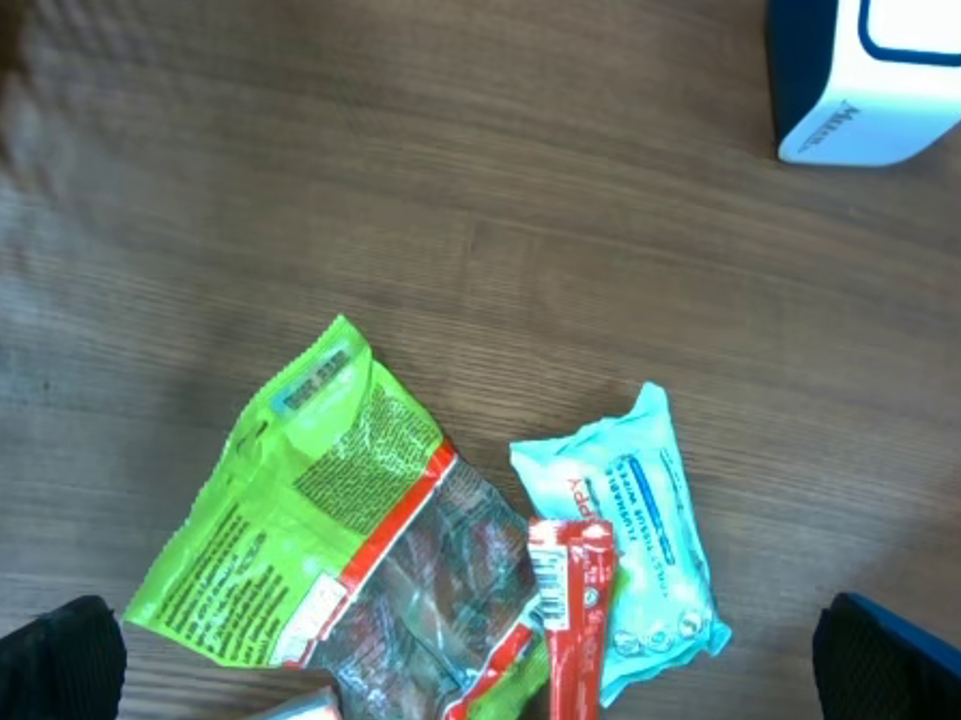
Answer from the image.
**By how much should the gripper move forward to bring its tips level with the barcode at pixel (549, 555)?
1: 44 in
2: 23 in
3: 12 in
4: 6 in**
4

**Distance from the jaw tips to the teal packet at pixel (603, 473) along the approach axis?
1: 4 in
2: 7 in
3: 30 in
4: 15 in**
2

**Is the teal packet at pixel (603, 473) located at the right of the gripper, in this picture?
1: No
2: Yes**
2

**Left or right of the claw is the barcode at pixel (549, 555)?
1: right
2: left**
1

